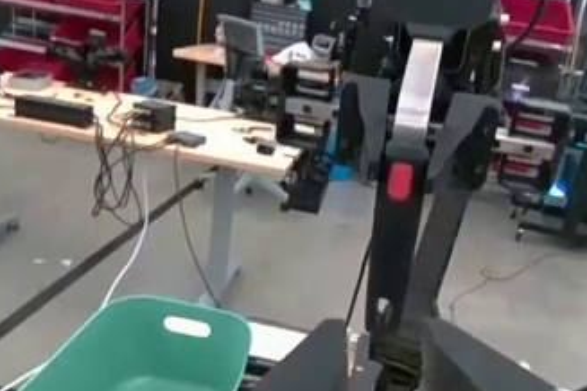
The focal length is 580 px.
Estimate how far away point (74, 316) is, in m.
2.380
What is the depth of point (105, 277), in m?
2.695
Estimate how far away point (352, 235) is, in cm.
357.3
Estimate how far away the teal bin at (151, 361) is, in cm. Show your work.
Physical size ≈ 23.0 cm
Opposite edges: (49, 363), (241, 374)
Size in the image = √((241 - 49)² + (374 - 363)²) = 192 px
Depth = focal length · physical size / size in the image = 580 · 23.0 / 192 = 69.5 cm
